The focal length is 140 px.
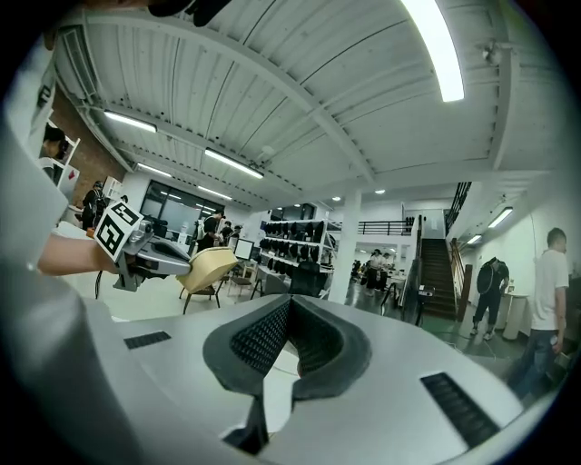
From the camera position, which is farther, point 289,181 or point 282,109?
point 289,181

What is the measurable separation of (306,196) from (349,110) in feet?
8.446

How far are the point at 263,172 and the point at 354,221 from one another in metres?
2.372

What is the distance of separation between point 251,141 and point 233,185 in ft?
9.093

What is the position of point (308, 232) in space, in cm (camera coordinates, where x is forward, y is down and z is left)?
(253.7, 5.8, -32.5)

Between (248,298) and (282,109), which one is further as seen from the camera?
(248,298)

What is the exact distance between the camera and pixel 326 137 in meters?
1.846

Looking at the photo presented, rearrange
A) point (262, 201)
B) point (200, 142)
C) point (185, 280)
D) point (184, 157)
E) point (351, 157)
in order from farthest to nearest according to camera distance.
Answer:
point (262, 201)
point (184, 157)
point (200, 142)
point (351, 157)
point (185, 280)

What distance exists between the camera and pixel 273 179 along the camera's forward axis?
337.1 centimetres

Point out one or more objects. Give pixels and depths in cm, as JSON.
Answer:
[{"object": "container", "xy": [206, 266], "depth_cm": 25.7}]

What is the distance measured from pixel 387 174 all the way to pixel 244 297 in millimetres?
3884

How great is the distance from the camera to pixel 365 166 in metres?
2.046

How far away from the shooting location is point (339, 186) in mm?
2948

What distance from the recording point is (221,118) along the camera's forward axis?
1778mm

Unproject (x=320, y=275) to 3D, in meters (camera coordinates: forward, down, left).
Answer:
(1.901, 0.674, -0.422)

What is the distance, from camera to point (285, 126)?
1833 mm

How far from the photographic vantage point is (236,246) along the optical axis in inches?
126.87

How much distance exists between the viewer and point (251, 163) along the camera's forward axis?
2.416 m
